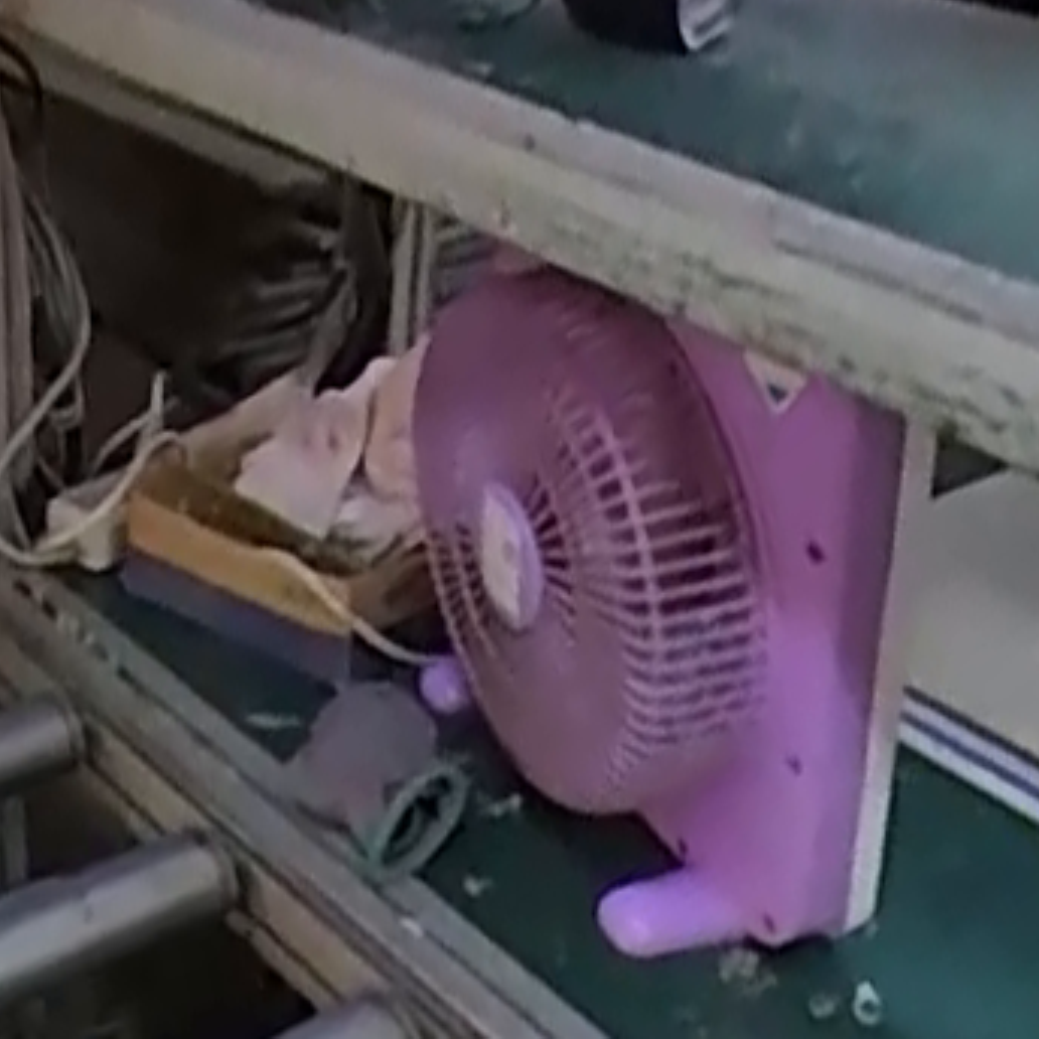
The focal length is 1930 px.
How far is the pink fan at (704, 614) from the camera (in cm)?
94.3
